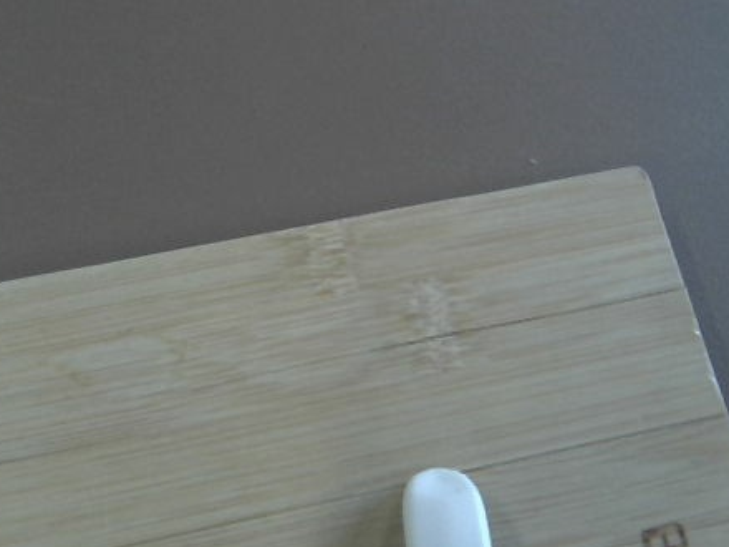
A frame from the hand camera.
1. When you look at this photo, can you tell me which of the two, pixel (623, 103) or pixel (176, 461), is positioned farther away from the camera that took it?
Pixel (623, 103).
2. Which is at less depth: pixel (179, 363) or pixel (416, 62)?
Pixel (179, 363).
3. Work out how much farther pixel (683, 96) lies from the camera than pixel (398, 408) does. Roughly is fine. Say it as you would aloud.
Four centimetres.
